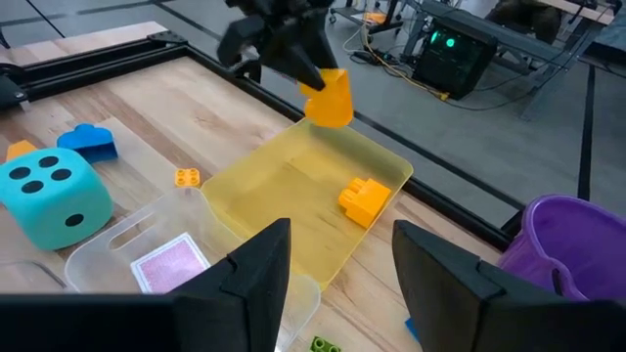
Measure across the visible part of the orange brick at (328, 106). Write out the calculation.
Actual size ≈ 6.9 cm
Edge pixels: (322, 70), (332, 127)
Apparent size = √((332 − 322)² + (127 − 70)²) = 58 px
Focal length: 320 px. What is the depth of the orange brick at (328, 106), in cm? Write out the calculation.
Depth = focal length × actual size ÷ apparent size = 320 × 6.9 ÷ 58 = 38.1 cm
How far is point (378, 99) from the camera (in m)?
2.505
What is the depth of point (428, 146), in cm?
217.0
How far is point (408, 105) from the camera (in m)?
2.529
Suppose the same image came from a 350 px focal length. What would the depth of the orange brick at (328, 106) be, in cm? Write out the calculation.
Depth = focal length × actual size ÷ apparent size = 350 × 6.9 ÷ 58 = 41.6 cm
